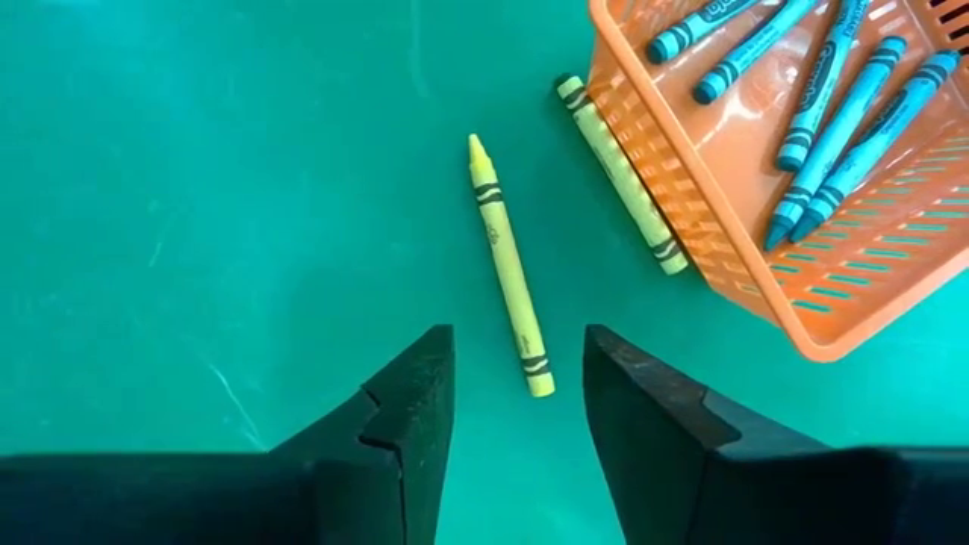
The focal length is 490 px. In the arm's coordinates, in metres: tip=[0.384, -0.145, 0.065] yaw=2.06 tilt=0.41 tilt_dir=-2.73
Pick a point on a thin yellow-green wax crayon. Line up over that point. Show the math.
Thin yellow-green wax crayon: pixel (507, 285)
Going straight down, the gripper lands at: (504, 330)
Error right in the image ≈ 0.001 m
Error up in the image ≈ 0.015 m
Image right, in the arm's axes = (cos(yaw), sin(yaw)) = (cos(2.06), sin(2.06)) = (-0.470, 0.883)
Image up, in the arm's axes = (-sin(yaw), cos(yaw)) = (-0.883, -0.470)
Move = error right × image right + error up × image up = 0.001 × (-0.470, 0.883) + 0.015 × (-0.883, -0.470) = (-0.014, -0.006) m
Target = tip + move = (0.384, -0.145) + (-0.014, -0.006) = (0.370, -0.151) m
Distance to move = √((-0.014)² + (-0.006)²) = 0.015 m
Lined up before the move (within 0.02 m)? 0.015 < 0.02, so yes
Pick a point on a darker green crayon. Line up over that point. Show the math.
Darker green crayon: pixel (620, 173)
Going straight down, the gripper lands at: (504, 330)
Error right in the image ≈ 0.039 m
Error up in the image ≈ 0.055 m
Image right, in the arm's axes = (cos(yaw), sin(yaw)) = (cos(2.06), sin(2.06)) = (-0.470, 0.883)
Image up, in the arm's axes = (-sin(yaw), cos(yaw)) = (-0.883, -0.470)
Move = error right × image right + error up × image up = 0.039 × (-0.470, 0.883) + 0.055 × (-0.883, -0.470) = (-0.067, 0.009) m
Target = tip + move = (0.384, -0.145) + (-0.067, 0.009) = (0.317, -0.136) m
Distance to move = √((-0.067)² + 0.009²) = 0.068 m
Lined up before the move (within 0.02 m)? 0.068 ≥ 0.02, so no
